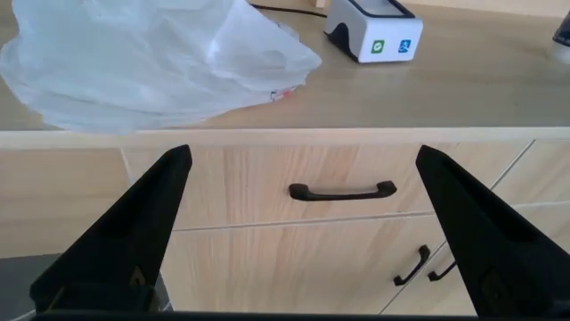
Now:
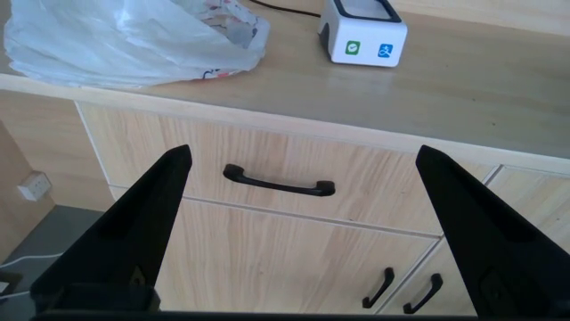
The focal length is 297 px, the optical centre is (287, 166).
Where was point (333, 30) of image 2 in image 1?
[356, 31]
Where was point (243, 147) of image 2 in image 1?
[311, 165]
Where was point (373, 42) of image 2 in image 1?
[395, 39]
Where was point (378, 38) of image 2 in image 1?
[399, 35]
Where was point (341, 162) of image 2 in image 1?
[403, 162]
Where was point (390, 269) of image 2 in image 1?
[424, 247]
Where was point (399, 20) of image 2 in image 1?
[412, 15]
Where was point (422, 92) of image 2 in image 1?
[446, 82]
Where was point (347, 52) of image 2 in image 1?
[373, 51]
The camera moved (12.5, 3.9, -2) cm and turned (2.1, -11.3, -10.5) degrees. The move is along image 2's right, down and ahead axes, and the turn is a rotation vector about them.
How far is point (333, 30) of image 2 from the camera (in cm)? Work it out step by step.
Match in image 1: (356, 31)
Lens distortion: small
With the camera's turn undone = (356, 31) rotated by (-2.1, 11.3, 10.5) degrees = (444, 55)
Shift in x = 444 - 333 = 111 px
Pixels from centre = 444 - 287 = 157 px
Depth = (focal length * move right - pixels from centre * move ahead) / shift = (297 * 12.5 - 157 * (-2)) / 111 = (3712.5 - (-314)) / 111 = 4026.5 / 111 = 36.3 cm
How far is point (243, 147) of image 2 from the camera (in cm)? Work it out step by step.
Match in image 1: (311, 165)
Lens distortion: small
With the camera's turn undone = (311, 165) rotated by (-2.1, 11.3, 10.5) degrees = (370, 186)
Shift in x = 370 - 243 = 127 px
Pixels from centre = 370 - 287 = 83 px
Depth = (focal length * move right - pixels from centre * move ahead) / shift = (297 * 12.5 - 83 * (-2)) / 127 = (3712.5 - (-166)) / 127 = 3878.5 / 127 = 30.5 cm
